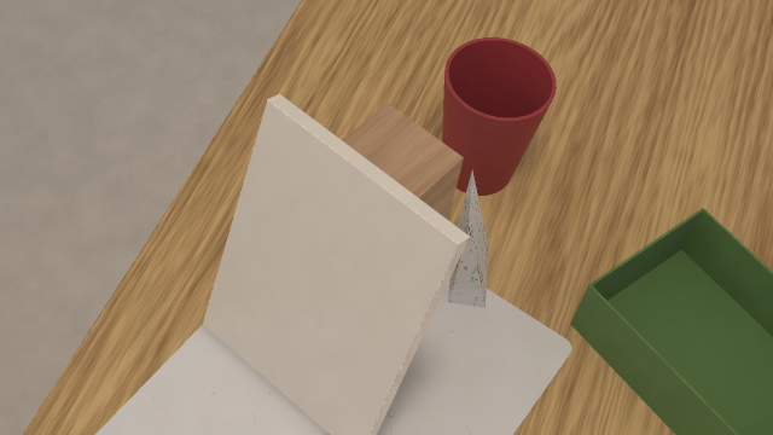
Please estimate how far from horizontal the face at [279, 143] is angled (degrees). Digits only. 73
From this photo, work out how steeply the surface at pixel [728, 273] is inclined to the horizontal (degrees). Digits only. 90
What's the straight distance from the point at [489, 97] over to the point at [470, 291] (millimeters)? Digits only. 166
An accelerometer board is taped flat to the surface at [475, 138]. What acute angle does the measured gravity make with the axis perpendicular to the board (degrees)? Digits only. 83
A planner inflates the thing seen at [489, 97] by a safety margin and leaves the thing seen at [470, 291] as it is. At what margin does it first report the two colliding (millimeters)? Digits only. 40
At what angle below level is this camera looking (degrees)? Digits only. 54
